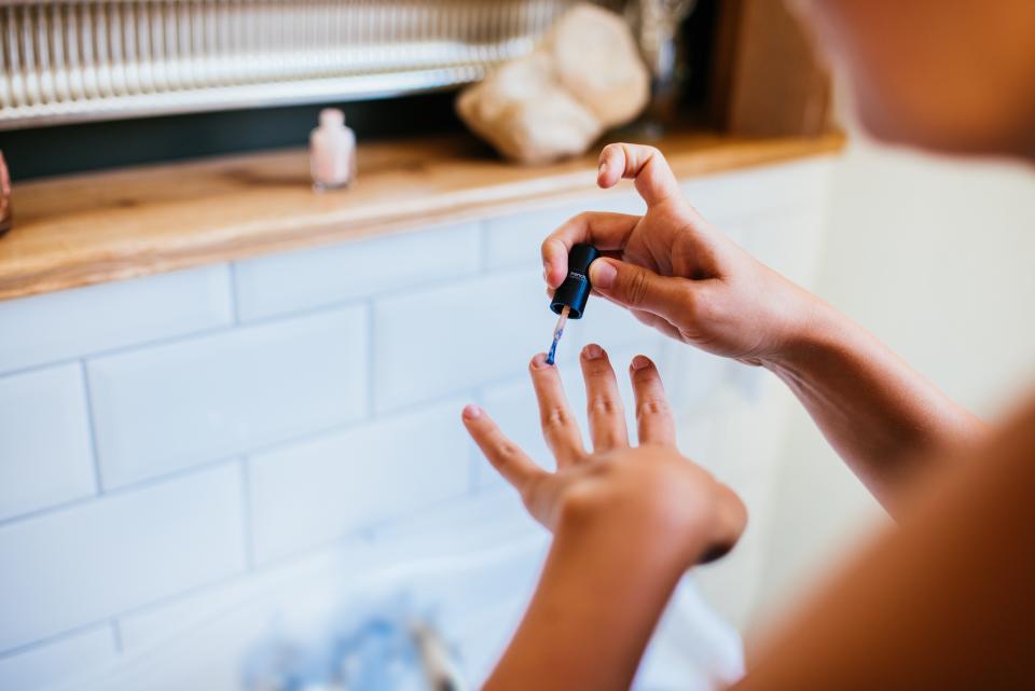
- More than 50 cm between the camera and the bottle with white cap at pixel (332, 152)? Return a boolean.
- true
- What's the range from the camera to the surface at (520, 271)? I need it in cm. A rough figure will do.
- around 102 cm
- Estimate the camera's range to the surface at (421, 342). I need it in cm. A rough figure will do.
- around 99 cm
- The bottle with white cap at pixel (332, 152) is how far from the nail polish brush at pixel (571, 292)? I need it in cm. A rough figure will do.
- around 24 cm
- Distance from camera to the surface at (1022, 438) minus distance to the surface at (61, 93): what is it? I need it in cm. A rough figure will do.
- around -36 cm
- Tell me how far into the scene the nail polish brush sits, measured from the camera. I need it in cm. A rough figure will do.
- around 76 cm
